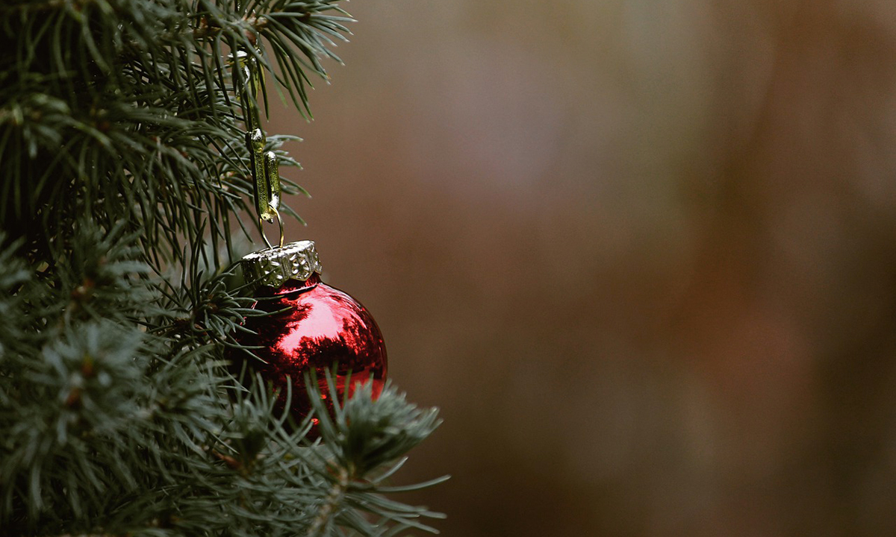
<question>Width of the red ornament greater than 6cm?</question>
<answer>no</answer>
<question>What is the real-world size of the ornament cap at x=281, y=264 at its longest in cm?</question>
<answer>1.7</answer>
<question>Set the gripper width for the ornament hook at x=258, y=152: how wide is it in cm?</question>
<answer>0.6</answer>
